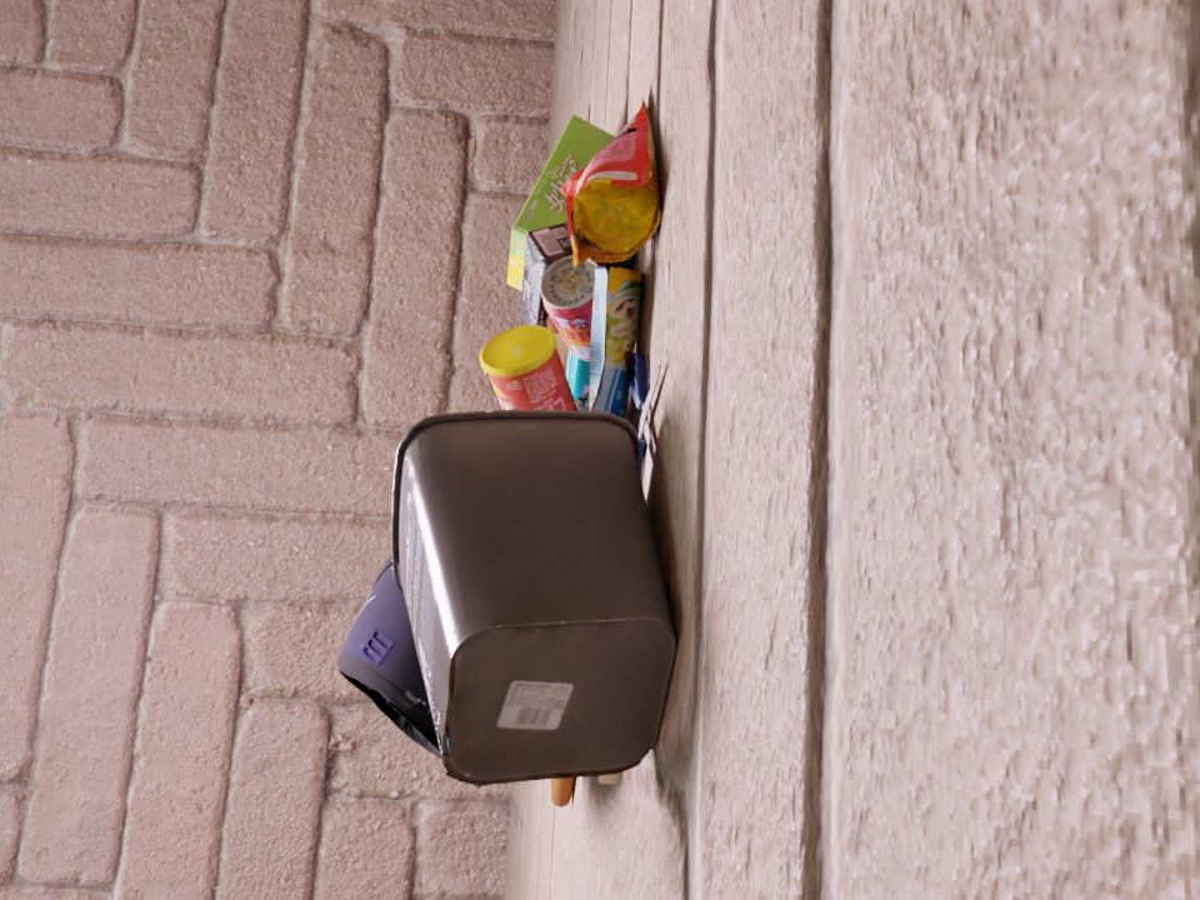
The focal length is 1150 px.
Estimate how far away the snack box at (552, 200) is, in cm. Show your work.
Opposite edges: (594, 125), (506, 283)
Real size ≈ 21.7 cm
Apparent size = √((594 - 506)² + (283 - 125)²) = 181 px
Distance from the camera = focal length · real size / apparent size = 1150 · 21.7 / 181 = 137.9 cm
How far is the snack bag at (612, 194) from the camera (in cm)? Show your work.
Opposite edges: (645, 103), (577, 265)
Real size ≈ 16.1 cm
Apparent size = √((645 - 577)² + (265 - 103)²) = 176 px
Distance from the camera = focal length · real size / apparent size = 1150 · 16.1 / 176 = 105.2 cm
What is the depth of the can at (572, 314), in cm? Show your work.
Opposite edges: (588, 260), (582, 359)
Real size ≈ 9.5 cm
Apparent size = √((588 - 582)² + (359 - 260)²) = 99 px
Distance from the camera = focal length · real size / apparent size = 1150 · 9.5 / 99 = 110.4 cm
